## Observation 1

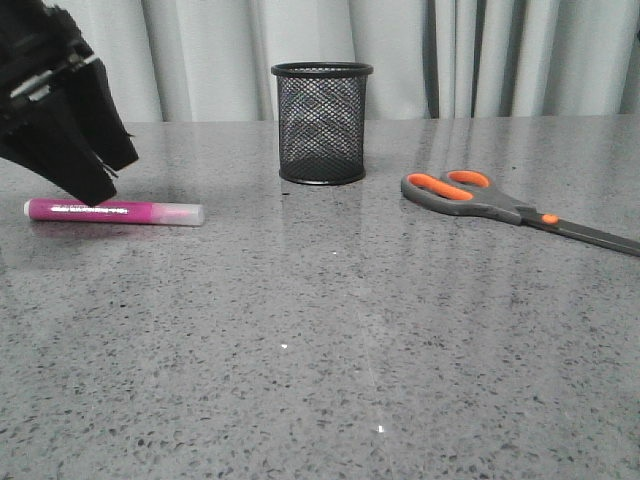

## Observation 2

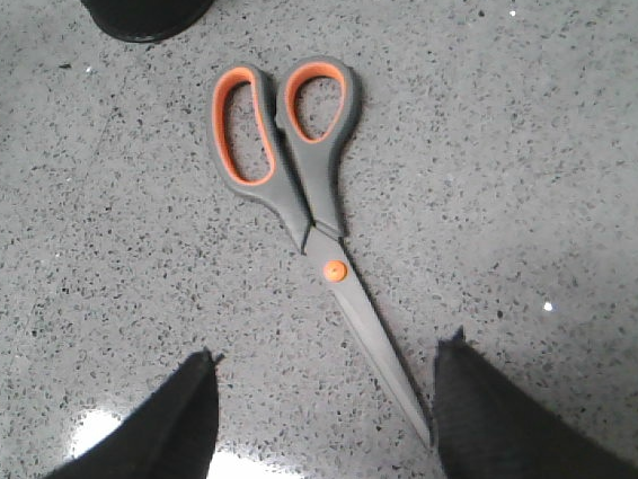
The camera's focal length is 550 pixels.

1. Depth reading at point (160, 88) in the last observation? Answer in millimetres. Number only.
302
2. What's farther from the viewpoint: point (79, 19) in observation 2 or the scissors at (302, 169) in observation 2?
point (79, 19) in observation 2
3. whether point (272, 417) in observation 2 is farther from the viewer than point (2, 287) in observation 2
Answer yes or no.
no
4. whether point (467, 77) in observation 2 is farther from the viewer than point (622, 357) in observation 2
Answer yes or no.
yes
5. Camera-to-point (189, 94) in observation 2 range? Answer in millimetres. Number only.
298
